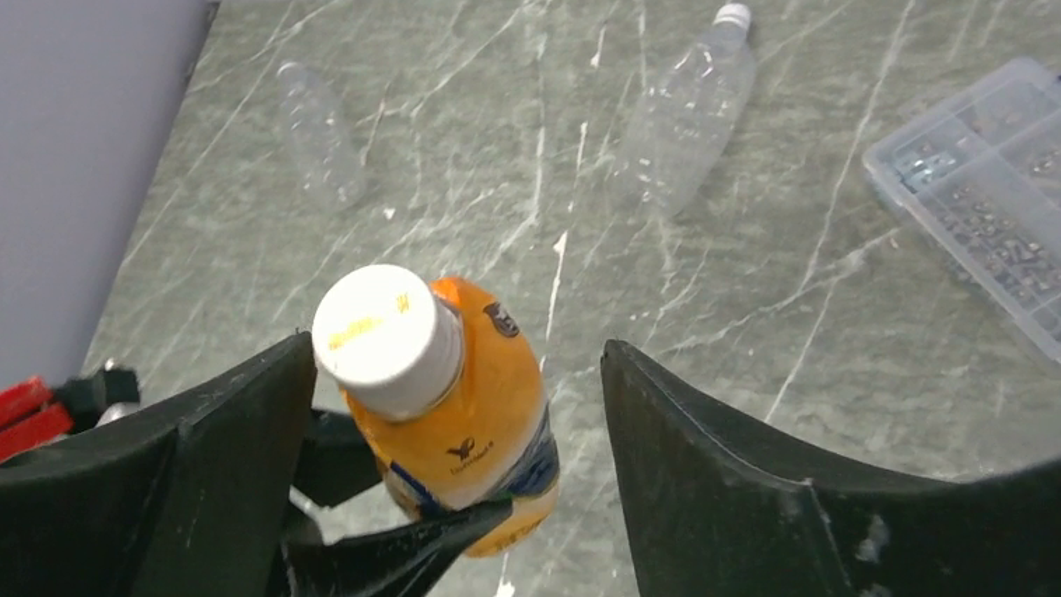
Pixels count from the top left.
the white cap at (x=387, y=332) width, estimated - 36 mm.
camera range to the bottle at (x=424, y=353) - 132 mm.
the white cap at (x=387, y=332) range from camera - 134 mm.
